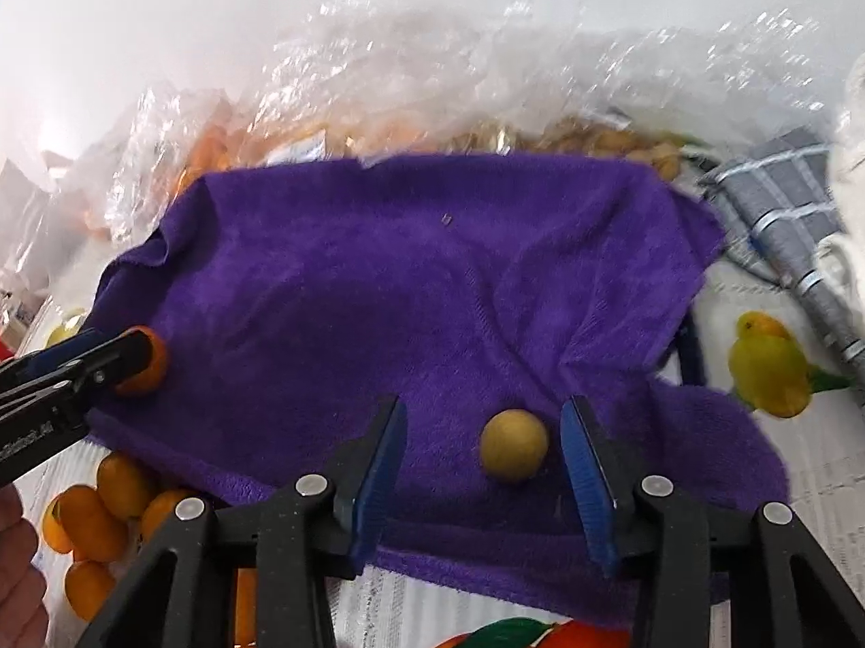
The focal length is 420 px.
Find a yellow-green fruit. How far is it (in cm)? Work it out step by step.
Position in the image: (514, 436)
Edge pixels: (482, 434), (544, 457)
Size in the image = sqrt((544 - 482)**2 + (457 - 434)**2) = 66 px
Real size ~ 2.3 cm
Depth = focal length * real size / size in the image = 420 * 2.3 / 66 = 14.6 cm
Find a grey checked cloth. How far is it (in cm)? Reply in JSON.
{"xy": [775, 188], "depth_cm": 19.9}
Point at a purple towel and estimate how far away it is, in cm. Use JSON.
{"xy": [469, 286], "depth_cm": 20.5}
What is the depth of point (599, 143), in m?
0.250
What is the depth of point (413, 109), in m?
0.256
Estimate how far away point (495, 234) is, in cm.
23.1
